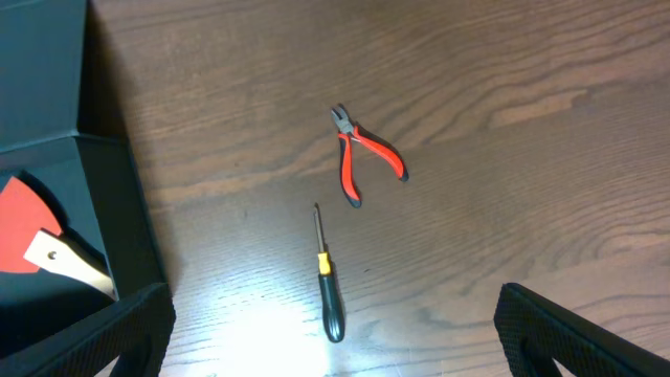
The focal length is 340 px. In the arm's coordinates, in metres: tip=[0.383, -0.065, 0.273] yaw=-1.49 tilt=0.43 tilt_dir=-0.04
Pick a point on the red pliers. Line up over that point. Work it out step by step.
Red pliers: pixel (350, 132)
Where the gripper would land: (319, 218)
Offset right in the image ≈ 0.033 m
Offset up in the image ≈ 0.093 m
Image right, in the arm's axes = (cos(yaw), sin(yaw)) = (cos(-1.49), sin(-1.49)) = (0.081, -0.997)
Image up, in the arm's axes = (-sin(yaw), cos(yaw)) = (0.997, 0.081)
Move = offset right × image right + offset up × image up = 0.033 × (0.081, -0.997) + 0.093 × (0.997, 0.081) = (0.095, -0.025) m
Target = tip + move = (0.383, -0.065) + (0.095, -0.025) = (0.478, -0.090) m
Distance to move = √(0.095² + (-0.025)²) = 0.098 m
Lined up to begin with (within 0.02 m)? 0.098 ≥ 0.02, so no
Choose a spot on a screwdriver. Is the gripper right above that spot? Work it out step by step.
Screwdriver: pixel (331, 302)
Where the gripper would land: (319, 218)
Offset right in the image ≈ 0.013 m
Offset up in the image ≈ -0.090 m
Image right, in the arm's axes = (cos(yaw), sin(yaw)) = (cos(-1.49), sin(-1.49)) = (0.081, -0.997)
Image up, in the arm's axes = (-sin(yaw), cos(yaw)) = (0.997, 0.081)
Move = offset right × image right + offset up × image up = 0.013 × (0.081, -0.997) + (-0.090) × (0.997, 0.081) = (-0.089, -0.020) m
Target = tip + move = (0.383, -0.065) + (-0.089, -0.020) = (0.294, -0.085) m
Distance to move = √((-0.089)² + (-0.020)²) = 0.091 m
Lined up (within 0.02 m)? 0.091 ≥ 0.02, so no
